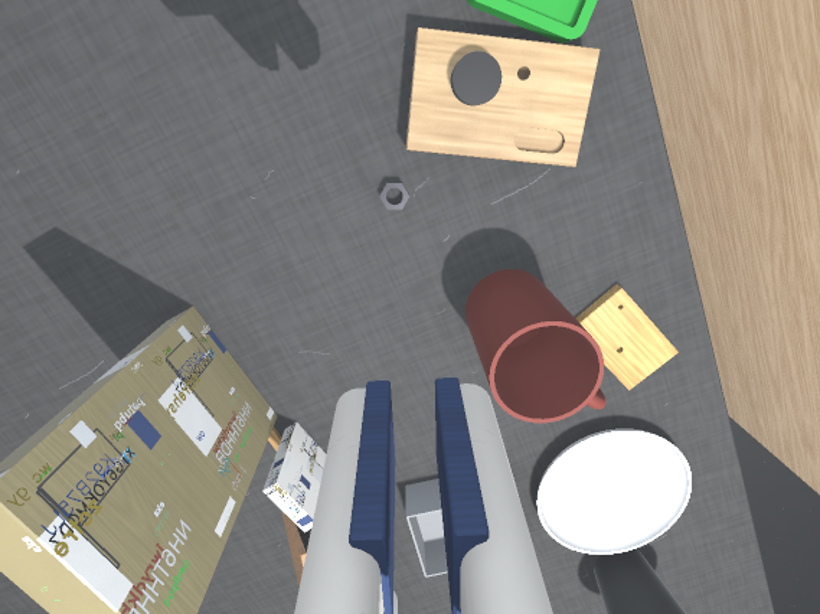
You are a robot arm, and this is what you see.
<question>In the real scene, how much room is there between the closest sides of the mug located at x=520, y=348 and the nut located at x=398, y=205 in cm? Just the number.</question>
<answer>8.7</answer>
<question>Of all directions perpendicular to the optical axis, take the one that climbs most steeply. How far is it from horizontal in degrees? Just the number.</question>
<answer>22</answer>
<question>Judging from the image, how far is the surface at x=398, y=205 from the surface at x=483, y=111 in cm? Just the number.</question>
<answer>8.8</answer>
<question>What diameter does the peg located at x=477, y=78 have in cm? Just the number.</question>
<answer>3.1</answer>
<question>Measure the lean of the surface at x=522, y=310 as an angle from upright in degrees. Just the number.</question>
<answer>0</answer>
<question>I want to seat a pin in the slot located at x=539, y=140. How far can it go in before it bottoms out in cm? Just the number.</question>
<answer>0.5</answer>
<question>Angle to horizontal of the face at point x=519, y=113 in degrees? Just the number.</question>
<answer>0</answer>
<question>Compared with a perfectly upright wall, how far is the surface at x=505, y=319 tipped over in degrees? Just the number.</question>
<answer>0</answer>
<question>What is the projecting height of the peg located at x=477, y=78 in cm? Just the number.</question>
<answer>1.2</answer>
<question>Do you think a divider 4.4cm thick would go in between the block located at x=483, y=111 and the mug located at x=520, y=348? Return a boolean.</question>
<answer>True</answer>
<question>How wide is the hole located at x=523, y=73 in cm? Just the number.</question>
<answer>0.8</answer>
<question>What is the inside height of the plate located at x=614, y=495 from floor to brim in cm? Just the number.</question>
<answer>1.4</answer>
